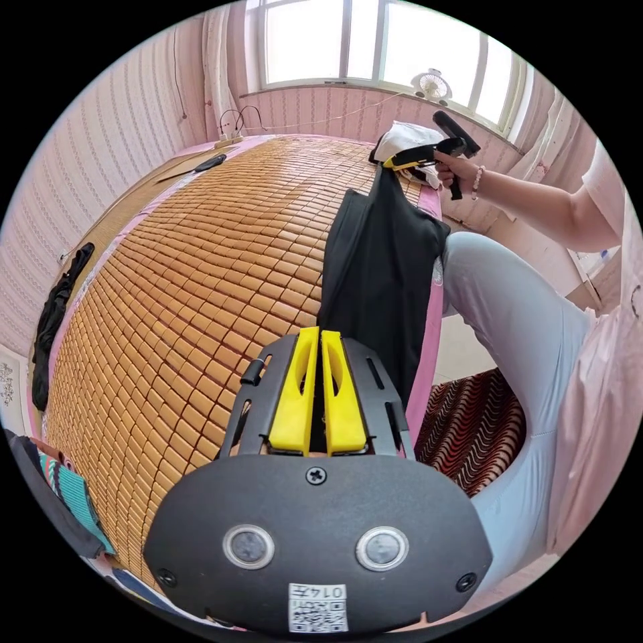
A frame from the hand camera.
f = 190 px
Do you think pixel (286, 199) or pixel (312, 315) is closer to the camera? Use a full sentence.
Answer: Comparing how far pixel (286, 199) and pixel (312, 315) are from the camera, the nearer is pixel (312, 315).
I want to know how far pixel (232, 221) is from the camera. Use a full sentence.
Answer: Pixel (232, 221) is at a depth of 39.0 cm.
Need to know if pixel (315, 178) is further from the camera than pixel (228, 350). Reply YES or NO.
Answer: YES
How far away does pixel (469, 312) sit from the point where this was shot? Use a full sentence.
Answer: Pixel (469, 312) is at a depth of 33.4 cm.
